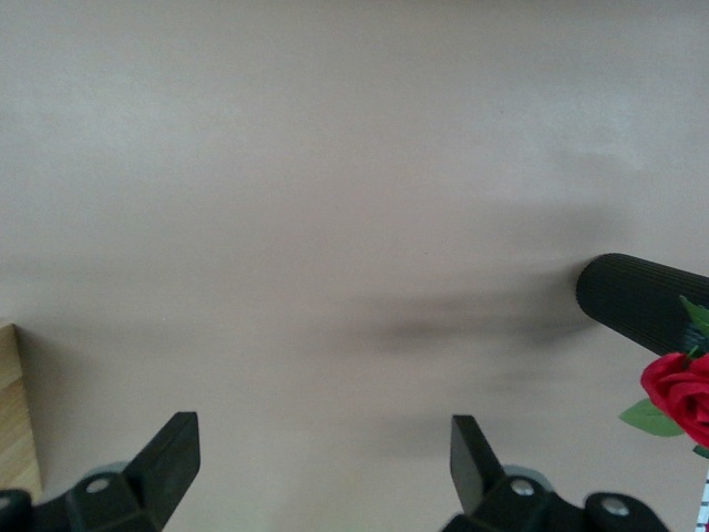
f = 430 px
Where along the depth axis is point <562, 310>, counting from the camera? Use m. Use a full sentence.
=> Measured from the camera, point <562, 310> is 0.587 meters away.
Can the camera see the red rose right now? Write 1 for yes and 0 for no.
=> 1
